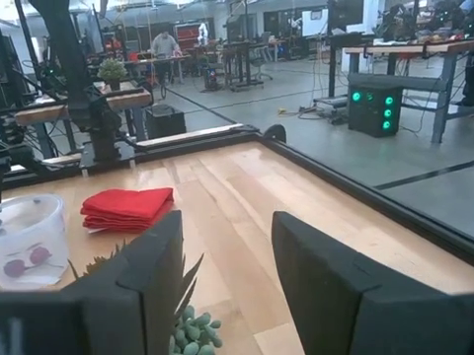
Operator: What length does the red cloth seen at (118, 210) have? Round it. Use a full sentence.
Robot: The length of the red cloth seen at (118, 210) is about 13 cm.
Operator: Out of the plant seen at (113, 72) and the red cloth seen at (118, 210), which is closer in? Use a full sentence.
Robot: Between the red cloth seen at (118, 210) and the plant seen at (113, 72), the nearer to the camera turns out to be the red cloth.
